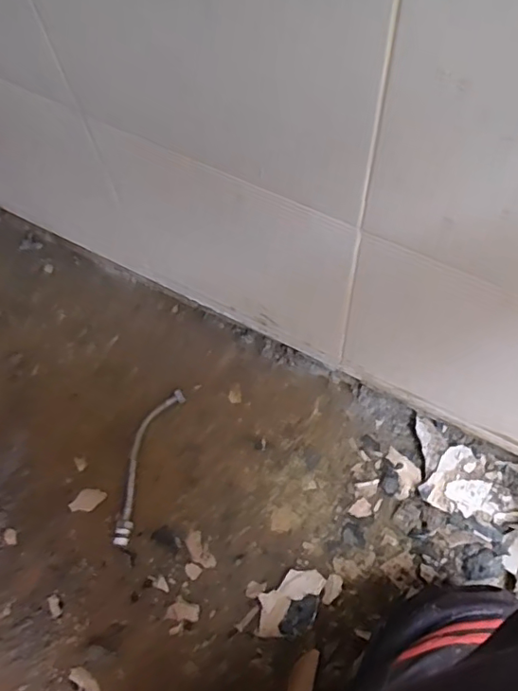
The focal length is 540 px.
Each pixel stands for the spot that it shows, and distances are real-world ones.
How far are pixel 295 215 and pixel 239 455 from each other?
1.313ft

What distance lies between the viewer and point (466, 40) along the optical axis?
32.4cm

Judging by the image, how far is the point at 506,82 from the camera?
1.080 ft

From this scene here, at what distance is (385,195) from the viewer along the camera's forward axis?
0.46m

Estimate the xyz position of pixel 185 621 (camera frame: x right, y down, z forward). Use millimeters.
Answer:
(-97, 370, 703)

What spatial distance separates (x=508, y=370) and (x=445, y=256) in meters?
0.18

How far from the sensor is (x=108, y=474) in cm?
80.3

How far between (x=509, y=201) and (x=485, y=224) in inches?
1.38

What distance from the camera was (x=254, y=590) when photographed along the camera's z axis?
713mm

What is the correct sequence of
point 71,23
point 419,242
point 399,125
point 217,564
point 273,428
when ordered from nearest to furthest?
point 399,125 → point 419,242 → point 71,23 → point 217,564 → point 273,428

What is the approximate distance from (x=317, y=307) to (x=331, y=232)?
151mm

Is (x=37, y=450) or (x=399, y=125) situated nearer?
(x=399, y=125)

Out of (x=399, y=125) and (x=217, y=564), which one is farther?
(x=217, y=564)

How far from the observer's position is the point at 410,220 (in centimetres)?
46.7

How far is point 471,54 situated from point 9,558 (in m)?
0.78

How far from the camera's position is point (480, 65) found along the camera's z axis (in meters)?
0.33

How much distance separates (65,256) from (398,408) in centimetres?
62.2

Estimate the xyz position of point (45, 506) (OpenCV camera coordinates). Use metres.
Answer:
(-0.301, 0.232, 0.769)

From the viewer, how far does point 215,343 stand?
2.924 ft

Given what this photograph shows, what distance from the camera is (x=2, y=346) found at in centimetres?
88.5

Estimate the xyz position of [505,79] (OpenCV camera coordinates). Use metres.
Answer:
(0.149, -0.158, 0.329)

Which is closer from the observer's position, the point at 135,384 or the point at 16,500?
the point at 16,500

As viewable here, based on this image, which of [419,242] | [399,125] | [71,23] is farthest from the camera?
[71,23]
